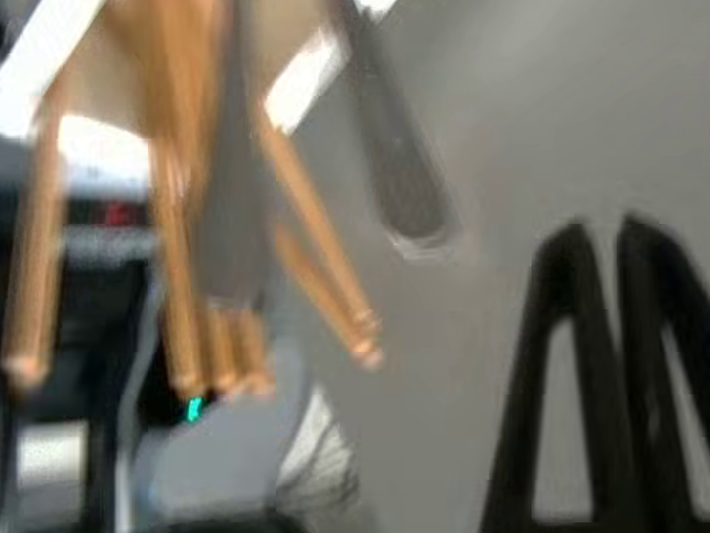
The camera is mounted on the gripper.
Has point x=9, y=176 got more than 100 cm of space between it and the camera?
no
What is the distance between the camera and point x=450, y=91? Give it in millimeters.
272 mm
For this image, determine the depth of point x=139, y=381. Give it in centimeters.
88.1 cm
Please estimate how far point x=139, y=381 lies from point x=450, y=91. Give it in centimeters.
67.2 cm
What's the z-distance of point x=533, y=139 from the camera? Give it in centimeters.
25.1 cm
